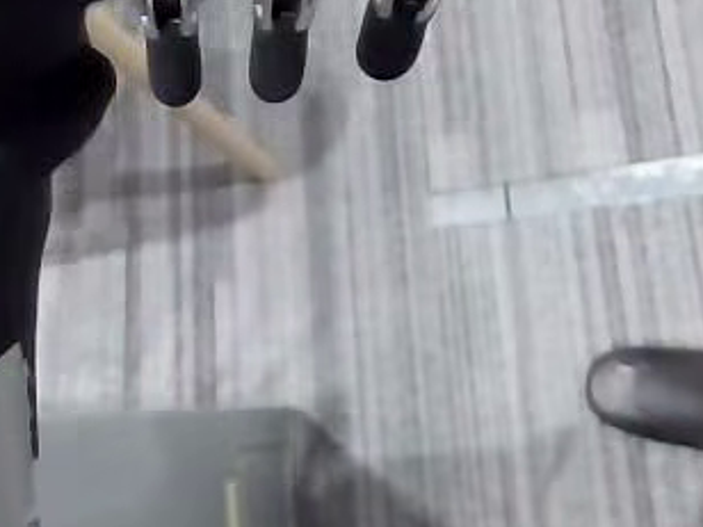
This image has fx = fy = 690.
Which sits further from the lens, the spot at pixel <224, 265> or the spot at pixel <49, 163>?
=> The spot at pixel <224, 265>
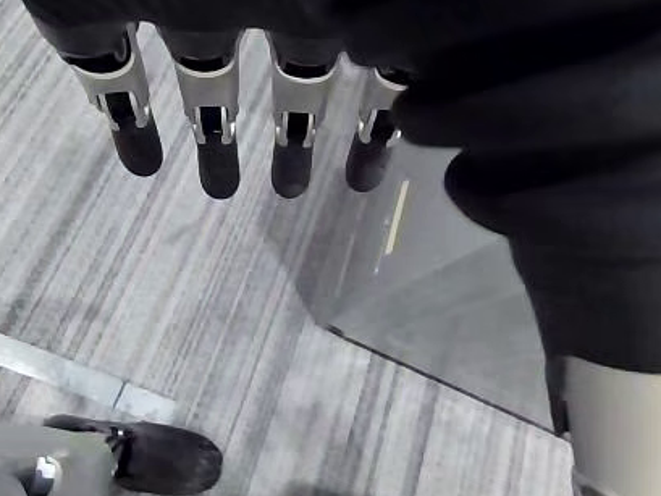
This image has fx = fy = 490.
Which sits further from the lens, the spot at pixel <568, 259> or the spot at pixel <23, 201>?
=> The spot at pixel <23, 201>
